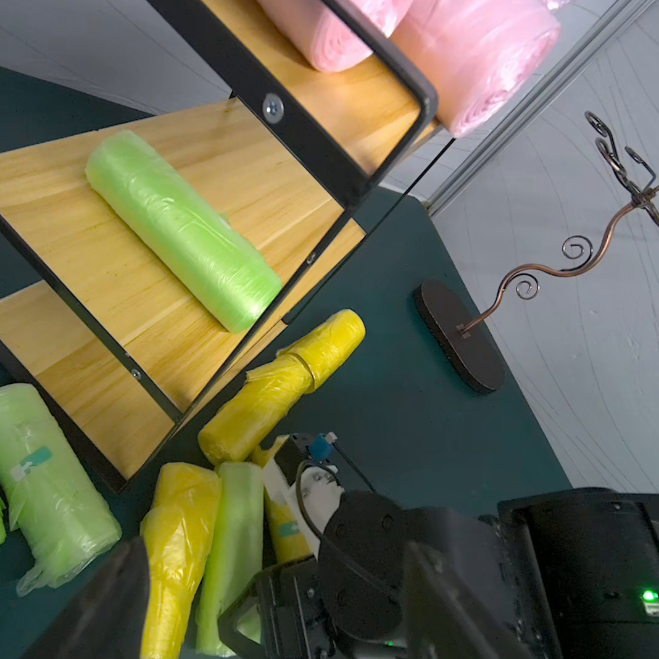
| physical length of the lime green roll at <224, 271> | 13.9 centimeters |
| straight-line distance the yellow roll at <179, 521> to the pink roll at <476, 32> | 33.3 centimeters |
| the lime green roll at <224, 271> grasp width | 4.6 centimeters |
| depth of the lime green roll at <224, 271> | 26.2 centimeters |
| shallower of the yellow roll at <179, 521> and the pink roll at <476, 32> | the pink roll |
